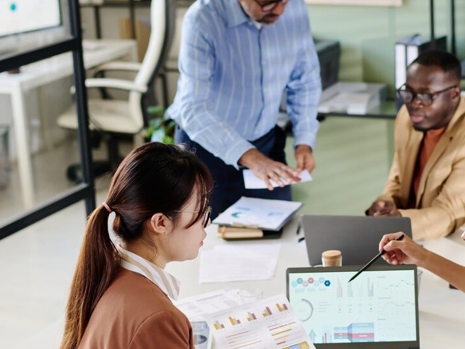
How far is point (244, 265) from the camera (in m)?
2.688
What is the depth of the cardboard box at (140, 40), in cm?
577.0
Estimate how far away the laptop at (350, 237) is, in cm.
246.9
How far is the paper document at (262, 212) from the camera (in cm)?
294.7
